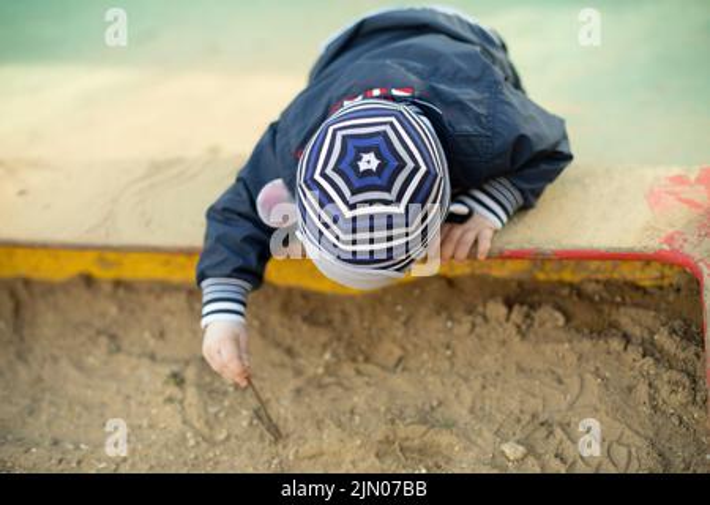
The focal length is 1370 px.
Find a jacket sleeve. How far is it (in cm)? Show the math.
Position in the image: (237, 239)
Edge pixels: (204, 327), (270, 125)
Size in the image = sqrt((270 - 204)**2 + (327 - 125)**2) = 213 px
True size ~ 23.4 cm
Distance = focal length * true size / size in the image = 1370 * 23.4 / 213 = 150.5 cm
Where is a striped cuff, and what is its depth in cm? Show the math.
Position in the image: (489, 201)
Edge pixels: (452, 205), (521, 198)
Size in the image = sqrt((521 - 452)**2 + (205 - 198)**2) = 69 px
True size ~ 7.6 cm
Distance = focal length * true size / size in the image = 1370 * 7.6 / 69 = 150.9 cm
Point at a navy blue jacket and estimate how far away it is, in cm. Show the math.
Position in the image: (409, 74)
Edge pixels: (207, 213), (516, 74)
Size in the image = sqrt((516 - 207)**2 + (213 - 74)**2) = 339 px
True size ~ 36.7 cm
Distance = focal length * true size / size in the image = 1370 * 36.7 / 339 = 148.3 cm
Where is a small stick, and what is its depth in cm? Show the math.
Position in the image: (264, 414)
Edge pixels: (248, 379), (276, 441)
Size in the image = sqrt((276 - 248)**2 + (441 - 379)**2) = 68 px
True size ~ 7.8 cm
Distance = focal length * true size / size in the image = 1370 * 7.8 / 68 = 157.1 cm
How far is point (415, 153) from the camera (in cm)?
131.2
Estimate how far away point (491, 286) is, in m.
1.65
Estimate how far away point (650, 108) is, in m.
2.00
